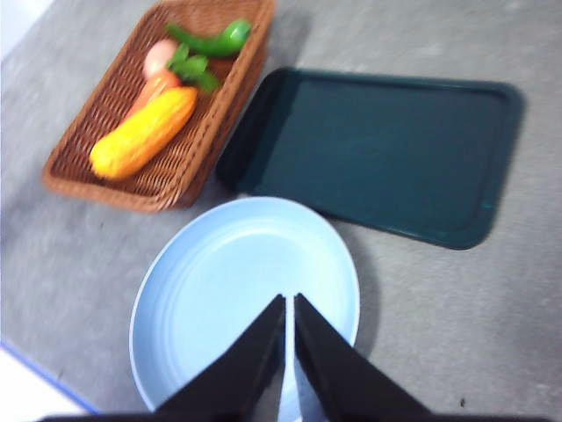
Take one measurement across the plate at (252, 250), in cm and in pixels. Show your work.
True size ≈ 19.3 cm
Edge pixels: (130, 326), (348, 253)
Size in pixels = sqrt((348 - 130)^2 + (326 - 253)^2) = 230 px
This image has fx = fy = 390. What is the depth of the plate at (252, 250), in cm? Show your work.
Distance = focal length * true size / size in pixels = 390 * 19.3 / 230 = 32.7 cm
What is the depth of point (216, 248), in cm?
37.1
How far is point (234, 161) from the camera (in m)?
0.414
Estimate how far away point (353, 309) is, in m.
0.289
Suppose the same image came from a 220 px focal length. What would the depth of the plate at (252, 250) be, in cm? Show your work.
Distance = focal length * true size / size in pixels = 220 * 19.3 / 230 = 18.5 cm
